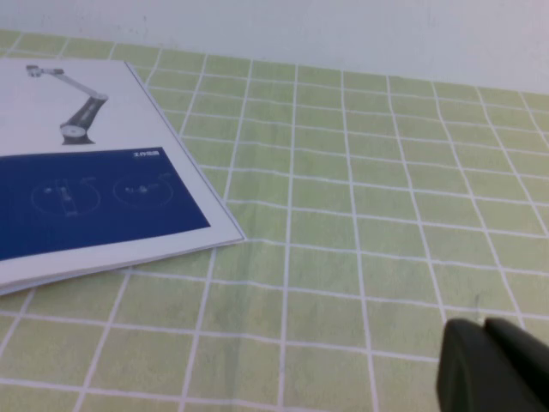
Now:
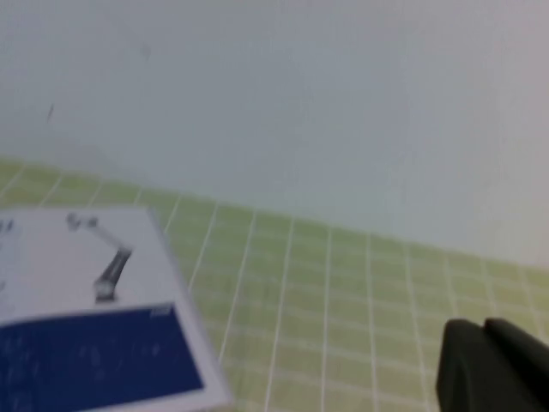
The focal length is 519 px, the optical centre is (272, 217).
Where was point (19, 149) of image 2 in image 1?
out of view
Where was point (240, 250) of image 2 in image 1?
[238, 96]
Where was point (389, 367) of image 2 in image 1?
[430, 197]
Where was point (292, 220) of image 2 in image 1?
[297, 67]
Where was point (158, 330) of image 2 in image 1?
[145, 172]
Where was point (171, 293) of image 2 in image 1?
[158, 139]
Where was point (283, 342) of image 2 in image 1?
[300, 178]
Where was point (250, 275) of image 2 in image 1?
[253, 119]
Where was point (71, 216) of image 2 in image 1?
[31, 68]
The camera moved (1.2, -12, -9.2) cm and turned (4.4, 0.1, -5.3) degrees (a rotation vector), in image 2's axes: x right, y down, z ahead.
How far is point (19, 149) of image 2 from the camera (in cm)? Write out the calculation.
Match in image 1: out of view, so can't triangulate
Depth ≈ 65.6 cm
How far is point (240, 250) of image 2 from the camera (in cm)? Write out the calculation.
Match in image 1: (238, 96)
Lens distortion: small
Corrected for the turn = (238, 96) rotated by (-4.4, -0.1, 5.3) degrees = (247, 135)
Disparity in y = 135 − 250 = -115 px
Pixels from centre = 135 − 217 = -82 px
Depth = (focal length × move down − pixels from centre × move ahead) ÷ disparity = (519 × (-12) − (-82) × (-9.2)) ÷ (-115) = (-6228 − 754.4) ÷ (-115) = -6982.4 ÷ (-115) = 60.7 cm
